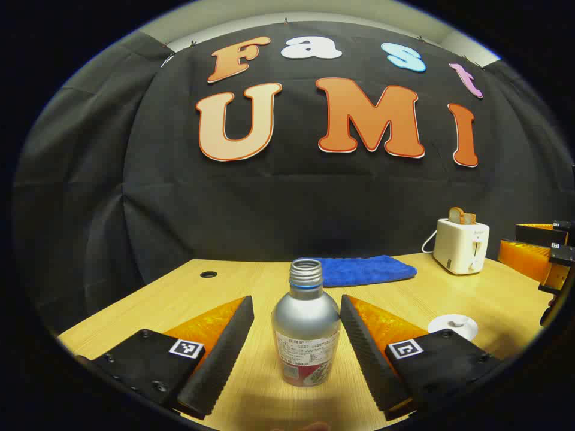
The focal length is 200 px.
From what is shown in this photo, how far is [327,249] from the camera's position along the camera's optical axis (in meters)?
0.60

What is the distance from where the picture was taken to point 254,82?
0.50m

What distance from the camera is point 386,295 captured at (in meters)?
0.37

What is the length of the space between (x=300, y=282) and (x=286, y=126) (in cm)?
53.6

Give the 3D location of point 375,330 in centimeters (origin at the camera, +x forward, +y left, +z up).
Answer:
(9.5, -5.7, -8.5)

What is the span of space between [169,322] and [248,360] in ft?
0.64

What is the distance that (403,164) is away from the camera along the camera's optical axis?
1.695ft

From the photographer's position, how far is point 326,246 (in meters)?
0.60

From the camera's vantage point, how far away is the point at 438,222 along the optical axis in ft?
1.72

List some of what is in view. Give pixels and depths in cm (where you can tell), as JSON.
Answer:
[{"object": "lid", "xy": [452, 326]}, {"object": "silver water bottle", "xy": [305, 329]}, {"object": "wooden table", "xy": [245, 281], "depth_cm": 49.8}]

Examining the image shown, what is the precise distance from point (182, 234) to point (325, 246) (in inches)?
20.15

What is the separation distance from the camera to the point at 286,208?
582 mm

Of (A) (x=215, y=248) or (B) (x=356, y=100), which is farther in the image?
(A) (x=215, y=248)

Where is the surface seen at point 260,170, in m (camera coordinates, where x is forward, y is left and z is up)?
(0.565, 0.083, 0.156)

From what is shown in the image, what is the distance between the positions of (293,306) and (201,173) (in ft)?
1.92

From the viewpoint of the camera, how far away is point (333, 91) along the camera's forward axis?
47.6 cm
